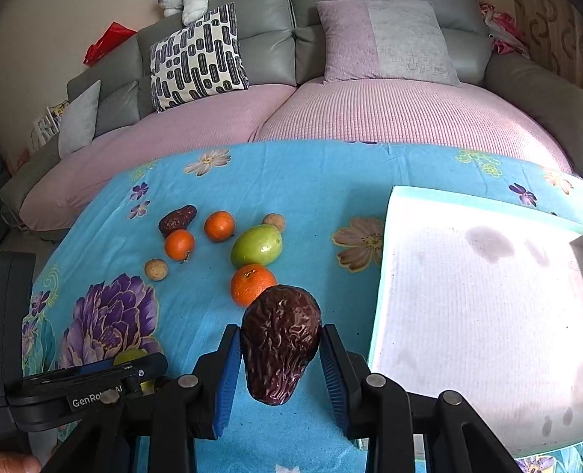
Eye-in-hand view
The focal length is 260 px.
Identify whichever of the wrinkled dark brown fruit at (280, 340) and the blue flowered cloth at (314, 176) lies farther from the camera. The blue flowered cloth
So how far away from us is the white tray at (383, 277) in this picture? About 18.2 cm
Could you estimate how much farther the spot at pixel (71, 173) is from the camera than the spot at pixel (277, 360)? About 67.0 cm
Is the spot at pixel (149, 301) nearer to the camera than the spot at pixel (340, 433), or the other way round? The spot at pixel (340, 433)
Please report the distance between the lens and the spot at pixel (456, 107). About 43.7 cm
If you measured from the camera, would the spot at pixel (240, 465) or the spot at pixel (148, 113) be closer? The spot at pixel (240, 465)
